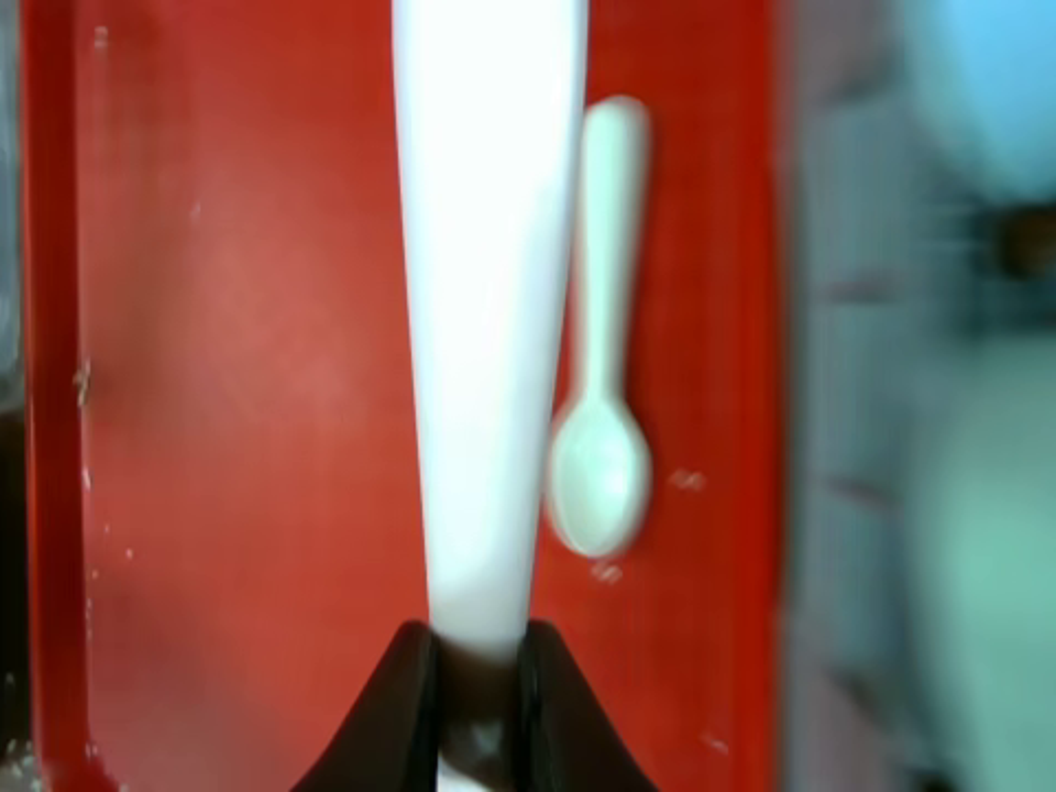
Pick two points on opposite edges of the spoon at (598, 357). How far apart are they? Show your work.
True size ~ 16.0 cm
Edges: (598, 104), (598, 557)
Size in pixels = 557 - 104 = 453 px
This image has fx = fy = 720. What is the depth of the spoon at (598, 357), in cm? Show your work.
Depth = focal length * true size / size in pixels = 720 * 16.0 / 453 = 25.4 cm
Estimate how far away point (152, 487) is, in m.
0.305
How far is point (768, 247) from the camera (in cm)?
24.2
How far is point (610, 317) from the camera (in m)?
0.249
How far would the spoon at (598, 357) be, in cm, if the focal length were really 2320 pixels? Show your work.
Depth = focal length * true size / size in pixels = 2320 * 16.0 / 453 = 81.9 cm
